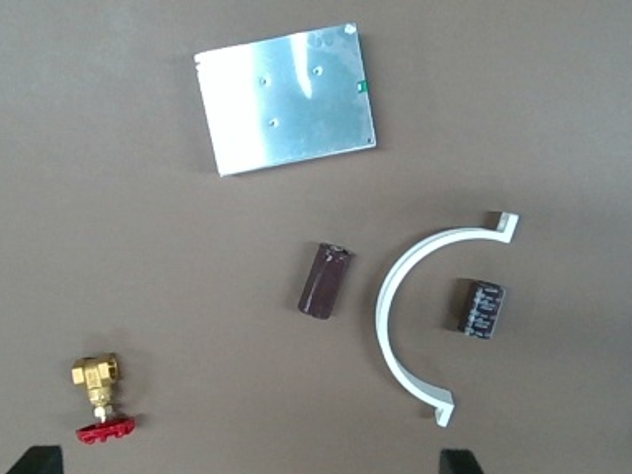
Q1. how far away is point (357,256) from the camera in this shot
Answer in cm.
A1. 57.3 centimeters

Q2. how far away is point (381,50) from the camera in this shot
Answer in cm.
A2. 54.5 centimeters

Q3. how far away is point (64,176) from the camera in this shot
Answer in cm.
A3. 55.2 centimeters

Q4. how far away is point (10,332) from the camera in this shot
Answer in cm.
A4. 57.2 centimeters

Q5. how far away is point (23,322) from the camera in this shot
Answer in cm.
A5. 57.2 centimeters

